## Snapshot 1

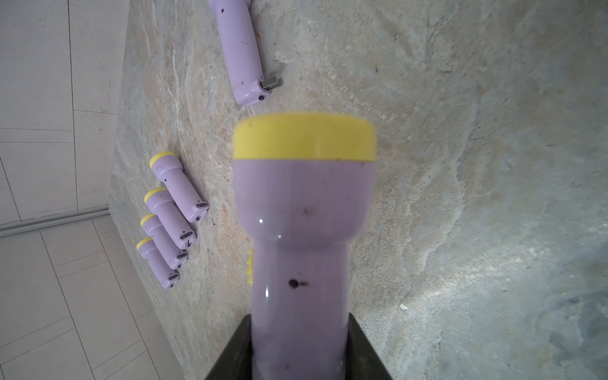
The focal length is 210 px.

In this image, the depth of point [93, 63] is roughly 43 cm.
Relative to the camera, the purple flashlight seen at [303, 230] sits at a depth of 6 cm.
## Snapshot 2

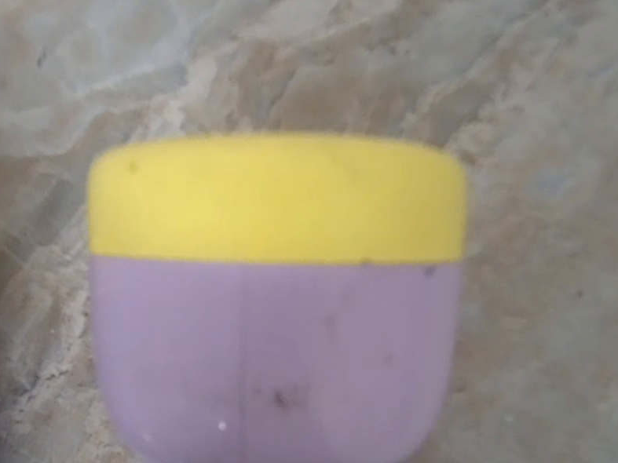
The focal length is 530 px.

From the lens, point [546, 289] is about 10 cm away.
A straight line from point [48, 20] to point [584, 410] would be 12 cm long.
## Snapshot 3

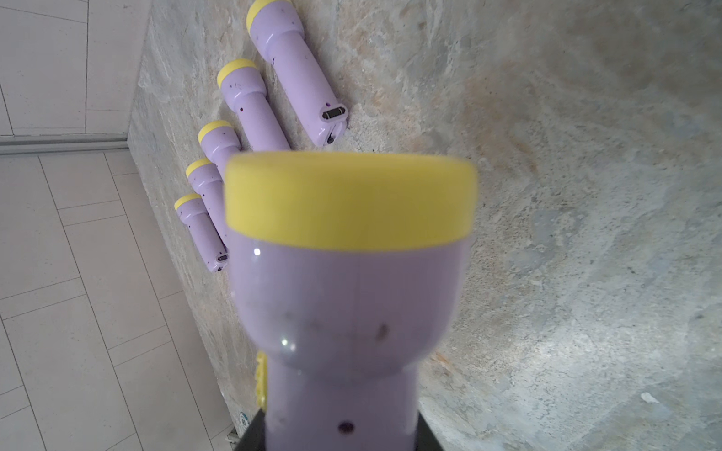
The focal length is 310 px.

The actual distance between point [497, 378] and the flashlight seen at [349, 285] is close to 24 cm.
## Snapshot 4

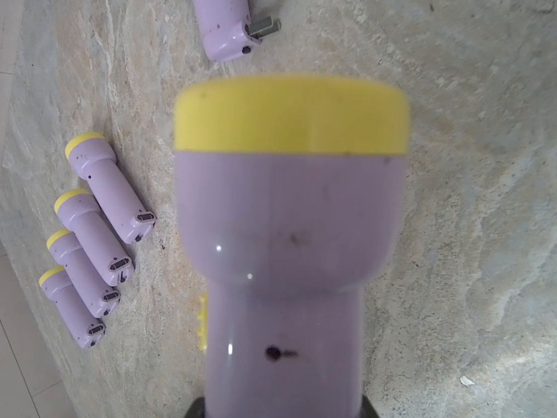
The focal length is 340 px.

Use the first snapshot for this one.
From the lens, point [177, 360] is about 70 cm away.
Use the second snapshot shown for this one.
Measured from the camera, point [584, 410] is 10 cm away.
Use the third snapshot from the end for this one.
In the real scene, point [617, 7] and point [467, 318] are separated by 5 cm, point to point.
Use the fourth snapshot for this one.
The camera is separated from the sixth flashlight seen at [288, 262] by 6 cm.
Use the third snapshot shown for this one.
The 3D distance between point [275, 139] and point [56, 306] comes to 65 cm.
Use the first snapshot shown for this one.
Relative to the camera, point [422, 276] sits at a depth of 19 cm.
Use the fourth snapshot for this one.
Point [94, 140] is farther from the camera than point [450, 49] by 19 cm.
